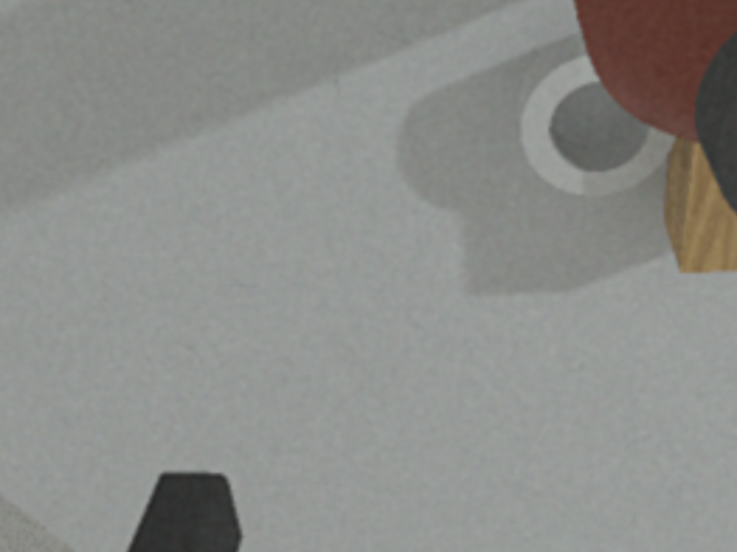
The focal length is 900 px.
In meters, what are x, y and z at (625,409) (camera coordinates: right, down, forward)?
(0.110, 0.058, 0.376)

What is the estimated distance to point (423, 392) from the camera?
14.93 inches

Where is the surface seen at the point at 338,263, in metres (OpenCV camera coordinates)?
(-0.010, -0.005, 0.343)

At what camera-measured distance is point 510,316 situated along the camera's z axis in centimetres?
35.1

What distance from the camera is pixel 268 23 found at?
0.952 ft

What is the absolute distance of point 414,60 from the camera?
0.29 meters

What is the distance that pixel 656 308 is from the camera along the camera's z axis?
34.2cm

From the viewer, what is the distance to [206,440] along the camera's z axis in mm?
407

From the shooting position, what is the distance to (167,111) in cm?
31.2

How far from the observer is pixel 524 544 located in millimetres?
435

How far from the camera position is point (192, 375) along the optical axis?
384mm
